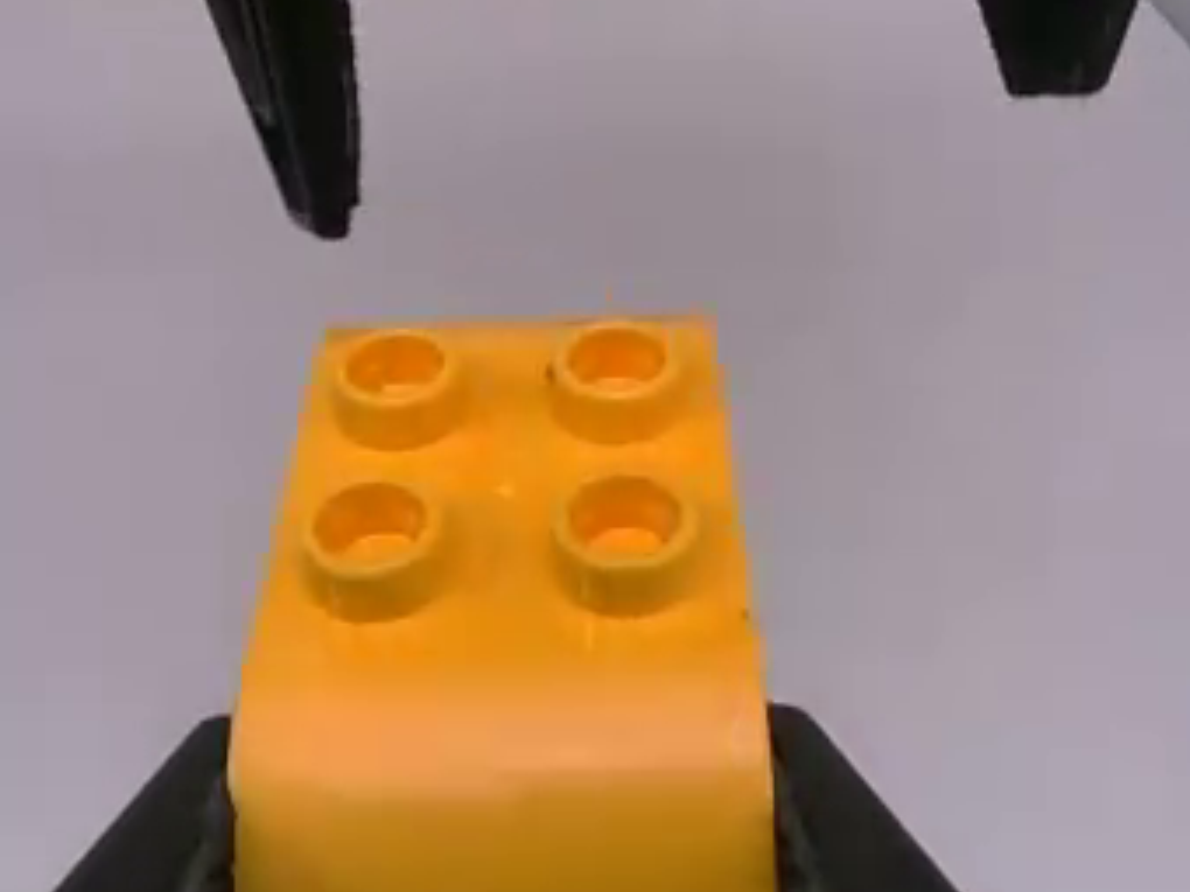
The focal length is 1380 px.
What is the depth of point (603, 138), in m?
0.453
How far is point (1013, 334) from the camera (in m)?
0.413
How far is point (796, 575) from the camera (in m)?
0.355
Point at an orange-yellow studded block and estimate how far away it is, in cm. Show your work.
Location: (505, 764)
Edges: (238, 710), (760, 702)
Apparent span = √((760 - 238)² + (710 - 702)²) = 522 px
Physical span ≈ 3.1 cm
Depth = focal length · physical span / apparent span = 1380 · 3.1 / 522 = 8.2 cm
